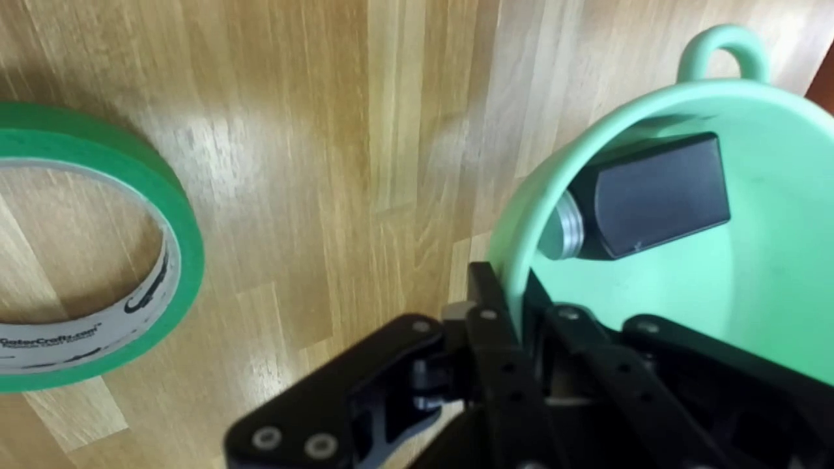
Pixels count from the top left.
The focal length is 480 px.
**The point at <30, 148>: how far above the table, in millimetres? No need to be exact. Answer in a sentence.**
Its height is 23 mm.

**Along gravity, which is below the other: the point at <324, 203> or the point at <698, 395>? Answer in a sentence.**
It's the point at <324, 203>.

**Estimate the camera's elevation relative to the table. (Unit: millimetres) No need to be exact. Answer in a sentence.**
It's 185 mm up.

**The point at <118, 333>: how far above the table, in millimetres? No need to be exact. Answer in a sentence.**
Its height is 19 mm.

